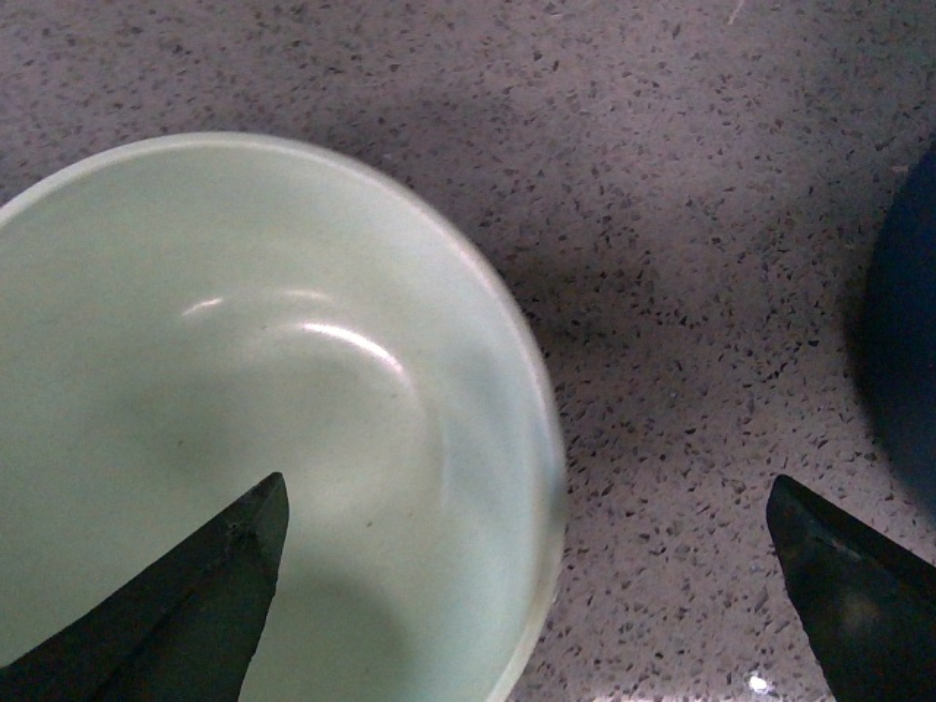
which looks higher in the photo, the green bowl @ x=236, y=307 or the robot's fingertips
The green bowl @ x=236, y=307 is higher in the photo.
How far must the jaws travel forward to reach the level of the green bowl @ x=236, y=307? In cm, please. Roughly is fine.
6 centimetres.
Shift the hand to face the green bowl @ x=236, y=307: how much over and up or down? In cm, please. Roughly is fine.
Left by 7 centimetres, then up by 1 centimetre.
